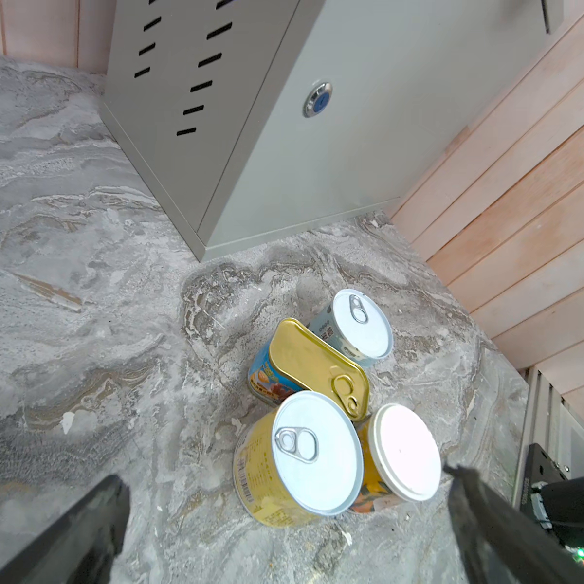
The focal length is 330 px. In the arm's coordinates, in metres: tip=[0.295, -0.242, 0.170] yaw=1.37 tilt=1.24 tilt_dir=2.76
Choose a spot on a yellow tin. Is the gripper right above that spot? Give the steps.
Yellow tin: at (298, 455)
Spot straight below the gripper: (158, 556)
Error right in the image: about 0.065 m
Error up in the image: about 0.047 m
Image right, in the arm's axes = (cos(yaw), sin(yaw)) = (cos(1.37), sin(1.37)) = (0.199, 0.980)
Image up, in the arm's axes = (-sin(yaw), cos(yaw)) = (-0.980, 0.199)
Move = error right * image right + error up * image up = 0.065 * (0.199, 0.980) + 0.047 * (-0.980, 0.199) = (-0.033, 0.073) m
Goal = tip + move = (0.295, -0.242) + (-0.033, 0.073) = (0.262, -0.169) m
Distance to move = sqrt((-0.033)^2 + 0.073^2) = 0.080 m
Lined up (within 0.02 m)? 0.080 >= 0.02, so no
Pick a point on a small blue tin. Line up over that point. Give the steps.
Small blue tin: at (359, 323)
Spot straight below the gripper: (158, 556)
Error right in the image: about 0.139 m
Error up in the image: about 0.174 m
Image right, in the arm's axes = (cos(yaw), sin(yaw)) = (cos(1.37), sin(1.37)) = (0.199, 0.980)
Image up, in the arm's axes = (-sin(yaw), cos(yaw)) = (-0.980, 0.199)
Move = error right * image right + error up * image up = 0.139 * (0.199, 0.980) + 0.174 * (-0.980, 0.199) = (-0.143, 0.171) m
Goal = tip + move = (0.295, -0.242) + (-0.143, 0.171) = (0.152, -0.071) m
Distance to move = sqrt((-0.143)^2 + 0.171^2) = 0.223 m
Already lined up (within 0.02 m)? 0.223 >= 0.02, so no
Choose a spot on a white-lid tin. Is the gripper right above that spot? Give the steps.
White-lid tin: at (404, 455)
Spot straight below the gripper: (158, 556)
Error right in the image: about 0.150 m
Error up in the image: about 0.056 m
Image right, in the arm's axes = (cos(yaw), sin(yaw)) = (cos(1.37), sin(1.37)) = (0.199, 0.980)
Image up, in the arm's axes = (-sin(yaw), cos(yaw)) = (-0.980, 0.199)
Move = error right * image right + error up * image up = 0.150 * (0.199, 0.980) + 0.056 * (-0.980, 0.199) = (-0.025, 0.158) m
Goal = tip + move = (0.295, -0.242) + (-0.025, 0.158) = (0.270, -0.084) m
Distance to move = sqrt((-0.025)^2 + 0.158^2) = 0.160 m
Lined up (within 0.02 m)? 0.160 >= 0.02, so no
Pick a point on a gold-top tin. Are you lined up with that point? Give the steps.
Gold-top tin: at (313, 365)
Spot straight below the gripper: (158, 556)
Error right in the image: about 0.090 m
Error up in the image: about 0.123 m
Image right, in the arm's axes = (cos(yaw), sin(yaw)) = (cos(1.37), sin(1.37)) = (0.199, 0.980)
Image up, in the arm's axes = (-sin(yaw), cos(yaw)) = (-0.980, 0.199)
Move = error right * image right + error up * image up = 0.090 * (0.199, 0.980) + 0.123 * (-0.980, 0.199) = (-0.103, 0.113) m
Goal = tip + move = (0.295, -0.242) + (-0.103, 0.113) = (0.192, -0.129) m
Distance to move = sqrt((-0.103)^2 + 0.113^2) = 0.153 m
Lined up (within 0.02 m)? 0.153 >= 0.02, so no
